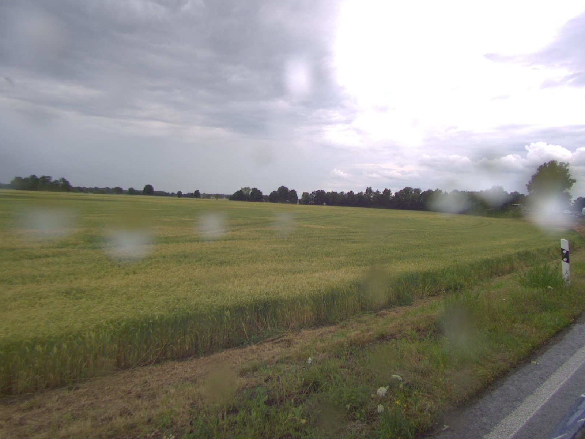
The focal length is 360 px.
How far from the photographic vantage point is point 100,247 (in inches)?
641

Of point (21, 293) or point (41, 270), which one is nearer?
point (21, 293)

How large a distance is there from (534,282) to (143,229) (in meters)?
23.1

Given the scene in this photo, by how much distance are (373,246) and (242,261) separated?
8.90 metres

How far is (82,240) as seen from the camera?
17973 millimetres

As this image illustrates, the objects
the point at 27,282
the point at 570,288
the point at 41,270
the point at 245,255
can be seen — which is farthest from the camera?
the point at 245,255

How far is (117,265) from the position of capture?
11.2 meters

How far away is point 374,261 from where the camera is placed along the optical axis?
1372 centimetres

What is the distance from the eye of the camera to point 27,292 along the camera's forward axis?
7.58 metres

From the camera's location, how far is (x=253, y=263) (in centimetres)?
1252

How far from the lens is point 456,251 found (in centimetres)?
1767

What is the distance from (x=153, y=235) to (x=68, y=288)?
44.4 feet

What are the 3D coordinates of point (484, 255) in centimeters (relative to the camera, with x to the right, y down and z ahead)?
(811, 146, 1514)

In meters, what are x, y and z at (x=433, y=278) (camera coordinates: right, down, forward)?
(4.18, 1.69, 10.68)

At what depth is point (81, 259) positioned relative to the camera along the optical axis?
482 inches

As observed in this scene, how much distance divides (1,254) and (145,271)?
643cm

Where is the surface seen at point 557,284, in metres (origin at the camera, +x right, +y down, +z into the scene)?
(4.65, 1.10, 6.26)

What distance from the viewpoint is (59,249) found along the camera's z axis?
14597 mm

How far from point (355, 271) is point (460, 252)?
28.0 ft

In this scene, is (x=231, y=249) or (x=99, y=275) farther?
(x=231, y=249)

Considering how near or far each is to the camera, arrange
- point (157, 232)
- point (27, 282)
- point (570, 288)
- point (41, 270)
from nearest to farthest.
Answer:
1. point (570, 288)
2. point (27, 282)
3. point (41, 270)
4. point (157, 232)

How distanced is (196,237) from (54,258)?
337 inches

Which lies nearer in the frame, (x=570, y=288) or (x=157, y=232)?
(x=570, y=288)
